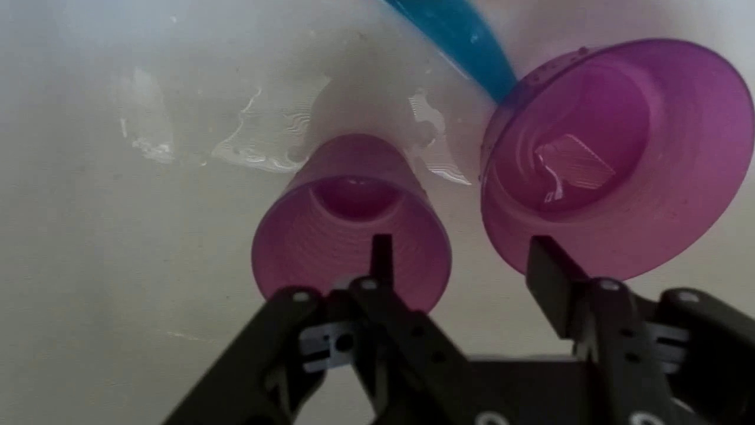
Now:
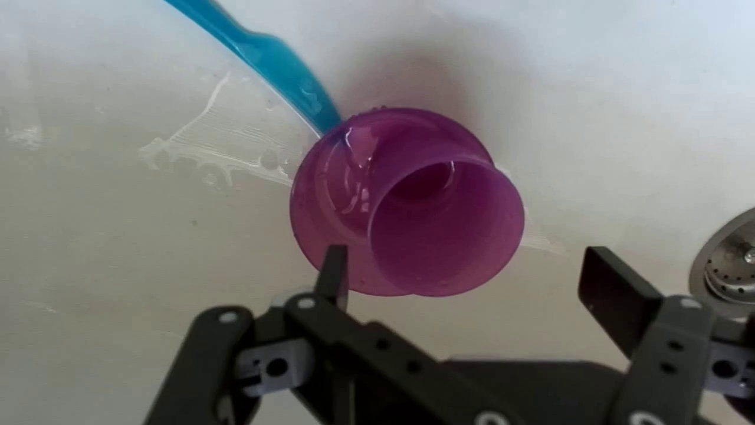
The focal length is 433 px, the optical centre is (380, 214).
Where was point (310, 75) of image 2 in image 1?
[479, 19]
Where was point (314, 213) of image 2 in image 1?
[486, 192]
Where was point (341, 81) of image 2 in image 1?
[519, 23]
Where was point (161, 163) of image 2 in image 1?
[297, 152]
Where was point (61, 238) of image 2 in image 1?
[188, 250]
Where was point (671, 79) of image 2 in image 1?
out of view
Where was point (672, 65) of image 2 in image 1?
out of view
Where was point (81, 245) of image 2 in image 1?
[209, 256]
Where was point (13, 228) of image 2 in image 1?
[137, 245]
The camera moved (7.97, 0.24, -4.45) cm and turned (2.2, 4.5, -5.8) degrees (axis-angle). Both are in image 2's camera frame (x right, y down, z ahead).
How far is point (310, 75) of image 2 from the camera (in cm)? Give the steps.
Same point in image 1: (479, 19)
Lens distortion: small
With the camera's turn undone = (479, 19) rotated by (-2.2, -4.5, 5.8) degrees = (460, 50)
Parallax in x = 460 - 310 = 150 px
Pixels from centre = 460 - 380 = 80 px
Depth = (focal length · move right - pixels from centre · move ahead) / parallax = (433 · 7.97 - 80 · (-4.45)) / 150 = (3451.01 - (-356)) / 150 = 3807.01 / 150 = 25.4 cm
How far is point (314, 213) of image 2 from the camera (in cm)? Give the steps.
Same point in image 1: (486, 192)
Lens distortion: small
With the camera's turn undone = (486, 192) rotated by (-2.2, -4.5, 5.8) degrees = (451, 218)
Parallax in x = 451 - 314 = 137 px
Pixels from centre = 451 - 380 = 71 px
Depth = (focal length · move right - pixels from centre · move ahead) / parallax = (433 · 7.97 - 71 · (-4.45)) / 137 = (3451.01 - (-315.95)) / 137 = 3766.96 / 137 = 27.5 cm
